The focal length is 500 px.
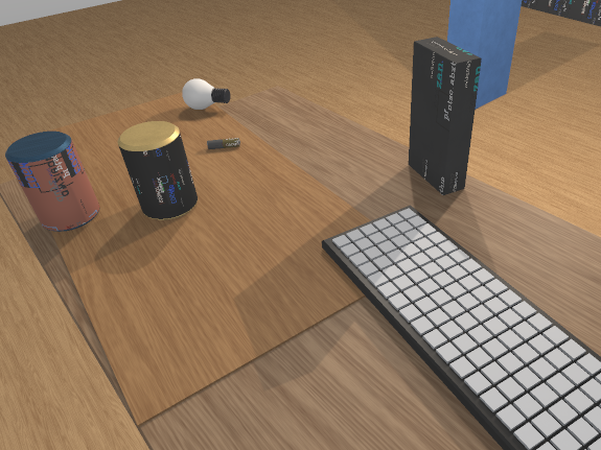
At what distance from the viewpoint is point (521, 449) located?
0.367 m

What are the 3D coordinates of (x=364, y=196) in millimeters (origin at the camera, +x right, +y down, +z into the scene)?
(88, -39, 681)

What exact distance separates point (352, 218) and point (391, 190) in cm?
8.5

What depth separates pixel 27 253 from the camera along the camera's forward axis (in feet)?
6.165

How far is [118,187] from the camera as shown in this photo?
75.3 centimetres

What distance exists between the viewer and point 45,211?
2.143ft

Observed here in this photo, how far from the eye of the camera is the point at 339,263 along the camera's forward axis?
0.564 m

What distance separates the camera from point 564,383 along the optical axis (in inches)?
15.84

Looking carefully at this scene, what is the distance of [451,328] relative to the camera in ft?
1.515

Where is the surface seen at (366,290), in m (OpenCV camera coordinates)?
(0.069, 0.069, 0.520)

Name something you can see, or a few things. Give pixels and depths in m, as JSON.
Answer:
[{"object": "battery", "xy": [224, 143], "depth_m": 0.811}, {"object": "can", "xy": [158, 169], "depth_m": 0.627}, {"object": "bulb", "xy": [203, 94], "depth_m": 0.911}, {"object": "box", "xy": [442, 112], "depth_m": 0.609}]

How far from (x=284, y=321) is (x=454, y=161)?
0.307 m

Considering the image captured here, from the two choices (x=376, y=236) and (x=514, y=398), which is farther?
(x=376, y=236)

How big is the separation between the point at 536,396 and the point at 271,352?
24.1 centimetres

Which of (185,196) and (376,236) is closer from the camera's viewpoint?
(376,236)

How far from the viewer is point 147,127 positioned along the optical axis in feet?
2.123

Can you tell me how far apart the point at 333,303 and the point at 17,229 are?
6.074 ft

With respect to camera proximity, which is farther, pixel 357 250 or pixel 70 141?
pixel 70 141
